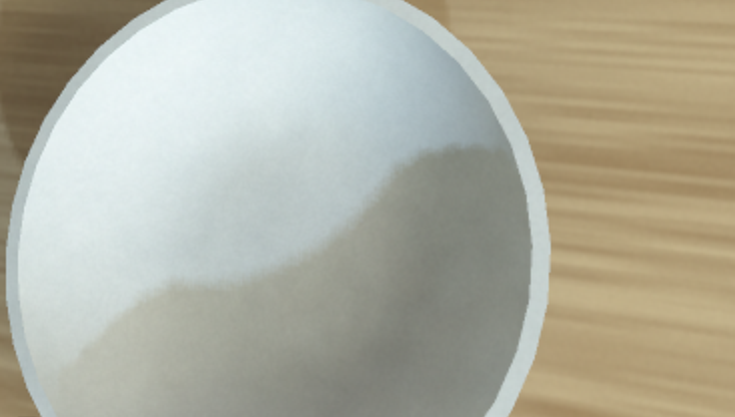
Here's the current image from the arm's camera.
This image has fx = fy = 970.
**depth of the bowl near <277, 265>
[centimeters] Number only.**
20.5

**depth of the spot at pixel <617, 361>
[centimeters] Number only.**
18.9

**depth of the spot at pixel <473, 133>
[centimeters] Number only.**
18.4

